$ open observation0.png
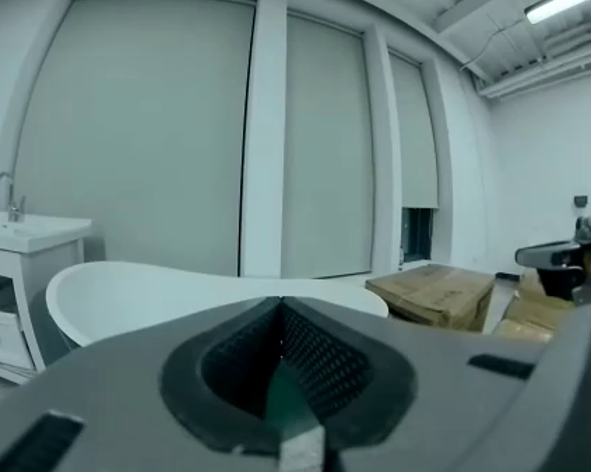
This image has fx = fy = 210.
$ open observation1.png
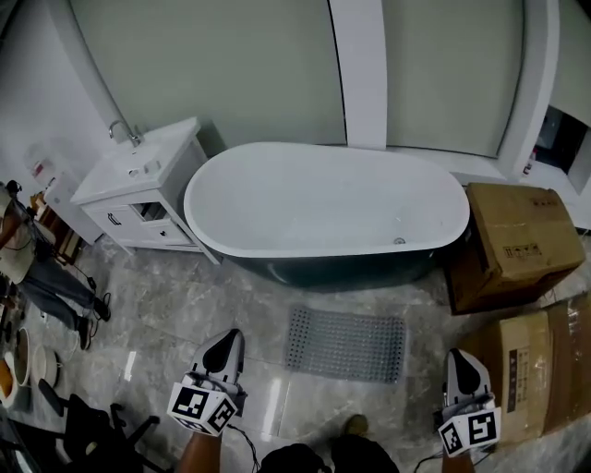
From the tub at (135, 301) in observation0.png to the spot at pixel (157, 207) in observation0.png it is 55.0 cm.
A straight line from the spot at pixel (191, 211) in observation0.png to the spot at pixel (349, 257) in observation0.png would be 111.9 cm long.
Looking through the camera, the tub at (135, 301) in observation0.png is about 74.1 cm away.
